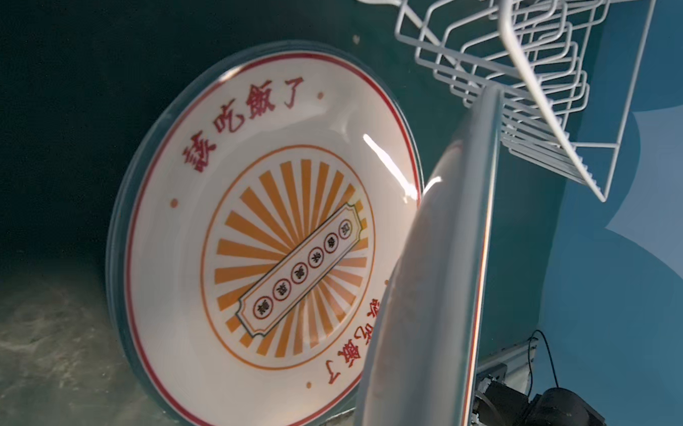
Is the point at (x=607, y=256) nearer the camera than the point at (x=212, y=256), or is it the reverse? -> the point at (x=212, y=256)
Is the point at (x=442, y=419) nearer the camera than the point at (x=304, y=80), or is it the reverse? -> the point at (x=442, y=419)
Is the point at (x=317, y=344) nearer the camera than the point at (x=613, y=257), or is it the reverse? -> the point at (x=317, y=344)
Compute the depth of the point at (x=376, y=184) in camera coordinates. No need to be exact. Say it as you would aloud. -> nine inches
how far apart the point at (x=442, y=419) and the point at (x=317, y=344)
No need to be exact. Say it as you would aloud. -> six inches
